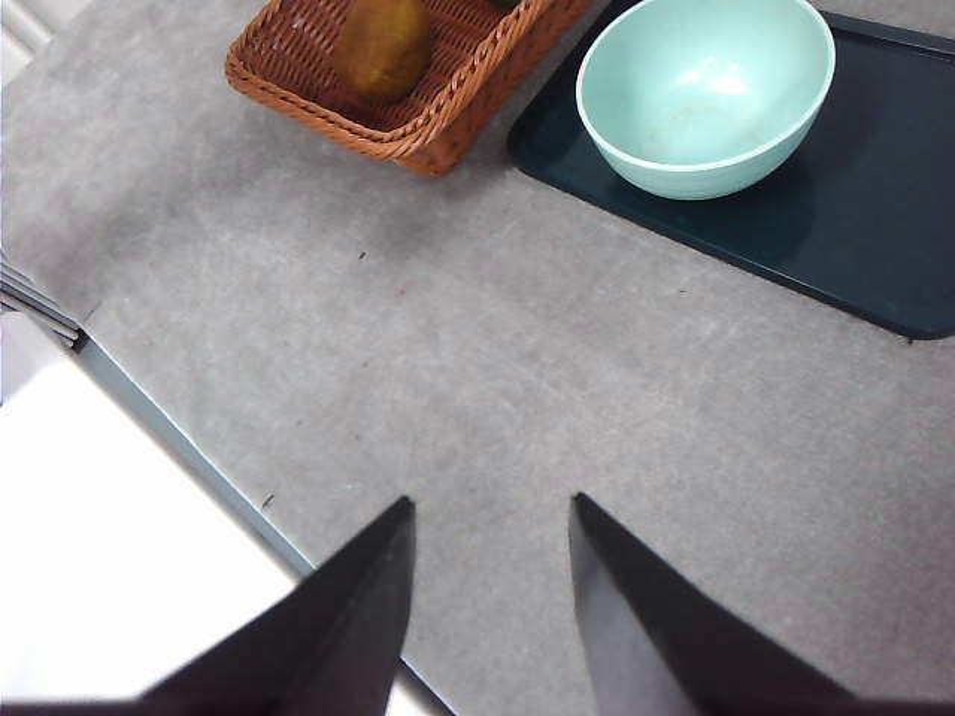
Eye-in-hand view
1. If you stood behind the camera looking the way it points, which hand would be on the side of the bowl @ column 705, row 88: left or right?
Right
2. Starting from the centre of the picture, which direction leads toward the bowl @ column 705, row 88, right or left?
Right
